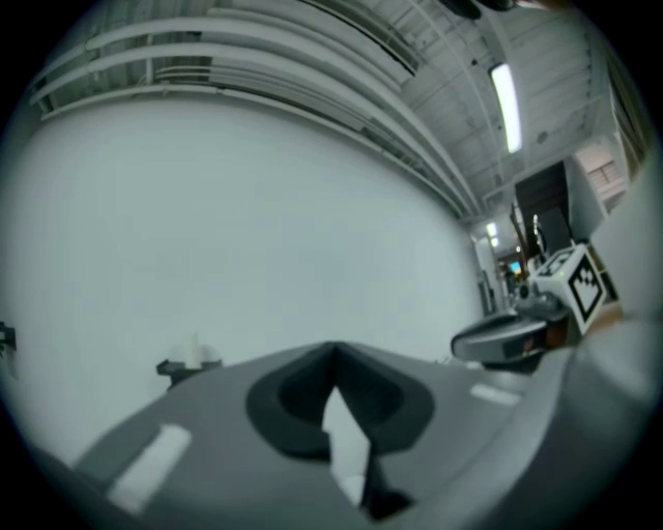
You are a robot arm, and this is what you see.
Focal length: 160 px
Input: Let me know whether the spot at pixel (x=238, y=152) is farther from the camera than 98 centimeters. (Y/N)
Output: N.
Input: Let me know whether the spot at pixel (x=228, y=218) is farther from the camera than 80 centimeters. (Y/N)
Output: N.
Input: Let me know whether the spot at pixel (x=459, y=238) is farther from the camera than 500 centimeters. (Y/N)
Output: N.
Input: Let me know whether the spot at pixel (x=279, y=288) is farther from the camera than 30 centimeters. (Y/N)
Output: Y.
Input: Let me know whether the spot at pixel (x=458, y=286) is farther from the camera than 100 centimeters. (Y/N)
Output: Y.
